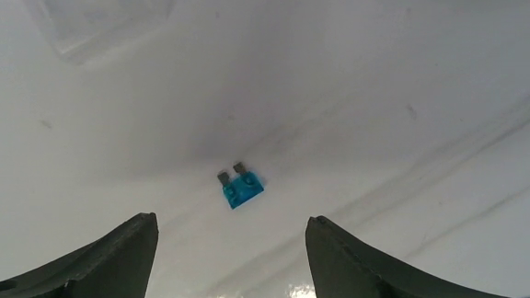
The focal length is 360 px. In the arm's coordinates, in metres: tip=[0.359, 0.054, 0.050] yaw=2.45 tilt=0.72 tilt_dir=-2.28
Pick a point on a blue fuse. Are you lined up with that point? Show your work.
Blue fuse: at (240, 189)
Spot straight below the gripper: (225, 203)
Error right in the image ≈ 0.007 m
Error up in the image ≈ 0.007 m
Image right, in the arm's axes = (cos(yaw), sin(yaw)) = (cos(2.45), sin(2.45)) = (-0.770, 0.638)
Image up, in the arm's axes = (-sin(yaw), cos(yaw)) = (-0.638, -0.770)
Move = error right × image right + error up × image up = 0.007 × (-0.770, 0.638) + 0.007 × (-0.638, -0.770) = (-0.010, -0.001) m
New position = tip + move = (0.359, 0.054) + (-0.010, -0.001) = (0.349, 0.053) m
Distance to move = √((-0.010)² + (-0.001)²) = 0.010 m
Lined up (within 0.02 m)? 0.010 < 0.02, so yes
